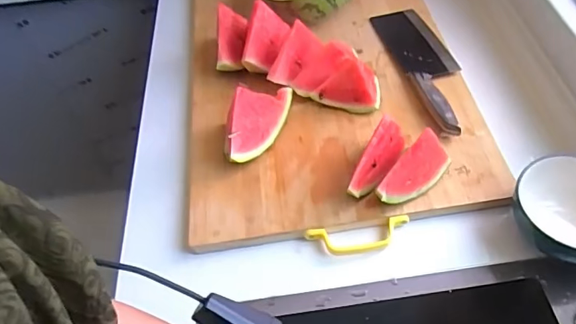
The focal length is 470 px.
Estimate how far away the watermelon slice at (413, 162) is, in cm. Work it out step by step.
Edges: (439, 140), (381, 202)
Real span: about 9.9 cm
Span in pixels = sqrt((439 - 381)^2 + (202 - 140)^2) = 85 px
Depth = focal length * real span / span in pixels = 470 * 9.9 / 85 = 54.7 cm
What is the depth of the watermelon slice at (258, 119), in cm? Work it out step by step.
Edges: (243, 85), (243, 163)
Real span: about 10.2 cm
Span in pixels = 163 - 85 = 78 px
Depth = focal length * real span / span in pixels = 470 * 10.2 / 78 = 61.5 cm
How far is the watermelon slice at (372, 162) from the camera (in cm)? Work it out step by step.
Edges: (396, 123), (354, 198)
Real span: about 10.0 cm
Span in pixels = sqrt((396 - 354)^2 + (198 - 123)^2) = 86 px
Depth = focal length * real span / span in pixels = 470 * 10.0 / 86 = 54.7 cm
